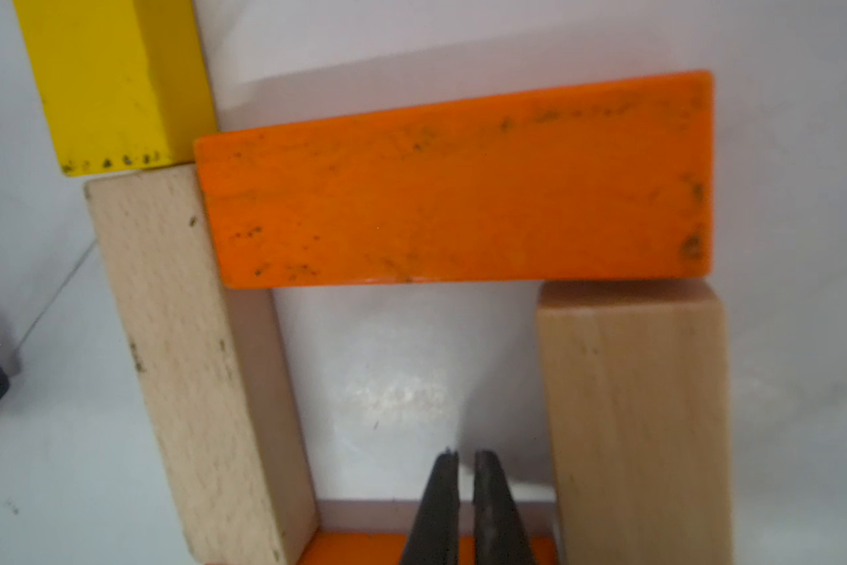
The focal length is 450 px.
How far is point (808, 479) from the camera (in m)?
0.09
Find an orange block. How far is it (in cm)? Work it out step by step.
Position in the image: (546, 182)
Endpoints: (204, 195), (711, 173)
Size in pixels = √((711 - 204)² + (195 - 173)²) = 507 px
Real size ≈ 8.8 cm
Depth = focal length · real size / size in pixels = 450 · 8.8 / 507 = 7.8 cm
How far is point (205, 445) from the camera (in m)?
0.10
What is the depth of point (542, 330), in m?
0.08
